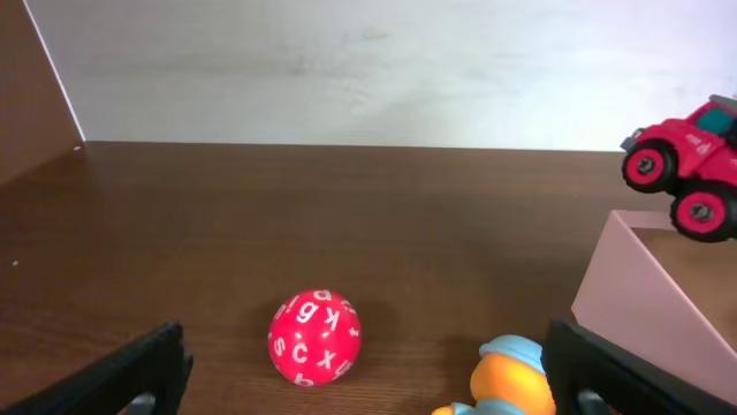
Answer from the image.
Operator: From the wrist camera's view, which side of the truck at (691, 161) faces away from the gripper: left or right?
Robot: Right
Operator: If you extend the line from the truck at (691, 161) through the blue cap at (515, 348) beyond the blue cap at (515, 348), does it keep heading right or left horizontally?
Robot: Left
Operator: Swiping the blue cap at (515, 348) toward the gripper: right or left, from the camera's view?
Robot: Left
